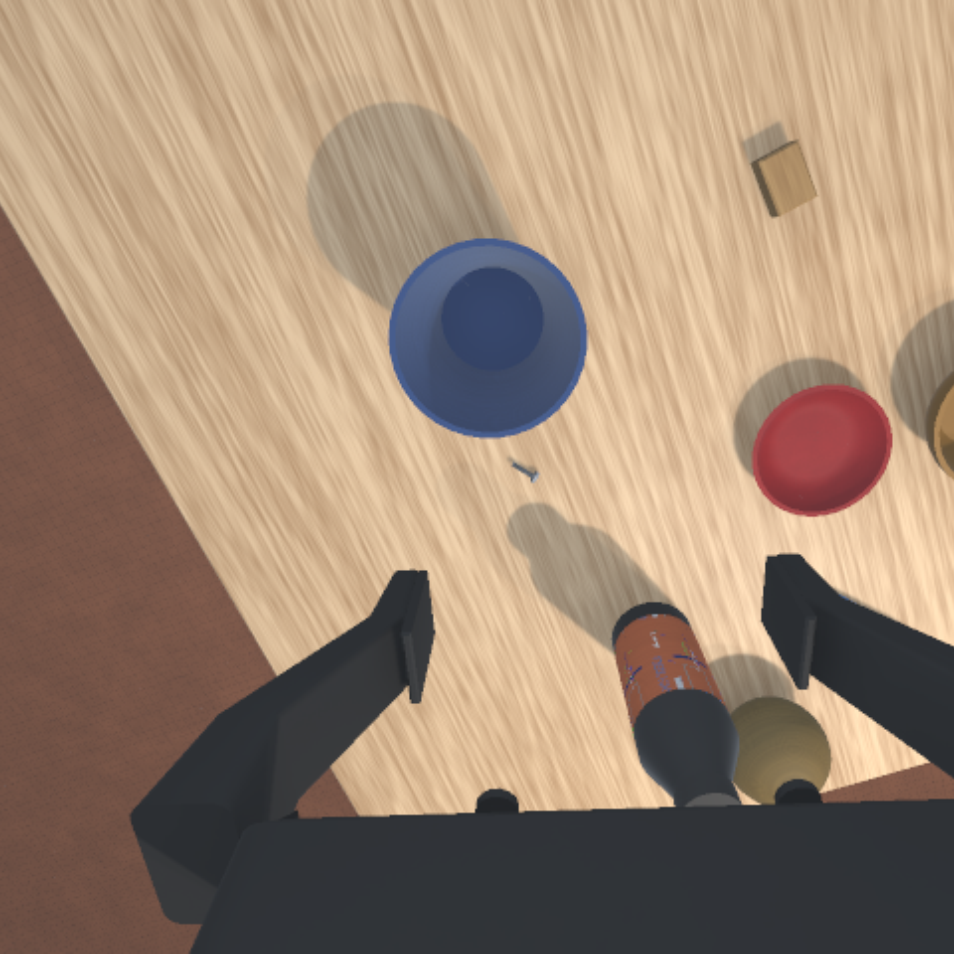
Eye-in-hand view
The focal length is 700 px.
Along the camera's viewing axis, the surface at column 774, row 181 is 354 mm out.
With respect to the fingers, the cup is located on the left.
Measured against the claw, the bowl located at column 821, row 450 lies right.
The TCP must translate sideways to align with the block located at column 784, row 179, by 114 mm right.
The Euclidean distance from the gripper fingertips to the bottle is 237 mm.
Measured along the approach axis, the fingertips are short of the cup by 262 mm.
